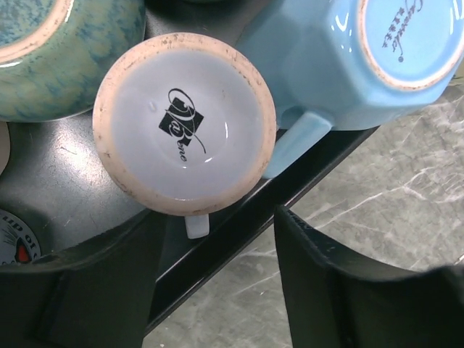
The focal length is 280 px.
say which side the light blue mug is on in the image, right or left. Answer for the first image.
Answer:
Right.
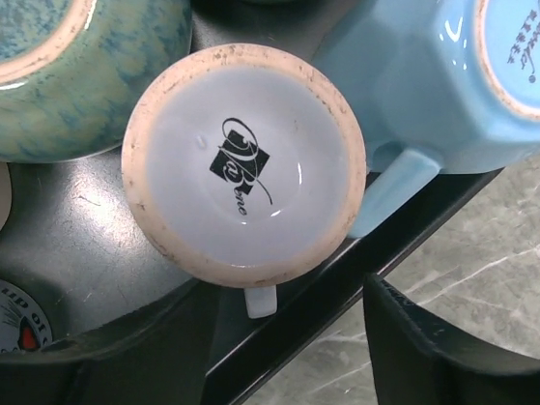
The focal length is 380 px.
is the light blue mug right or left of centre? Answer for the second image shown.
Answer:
Right.
